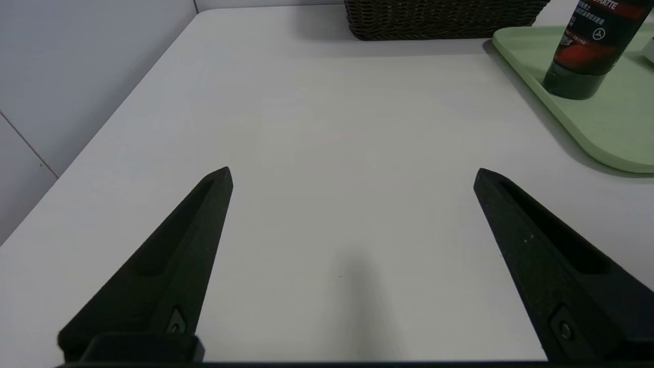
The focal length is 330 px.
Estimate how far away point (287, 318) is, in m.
0.179
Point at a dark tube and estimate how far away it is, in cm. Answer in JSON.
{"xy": [605, 23], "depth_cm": 27.3}
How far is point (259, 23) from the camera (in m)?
0.508
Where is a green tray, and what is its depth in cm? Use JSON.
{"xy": [607, 120], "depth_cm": 29.1}
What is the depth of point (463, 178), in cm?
25.0
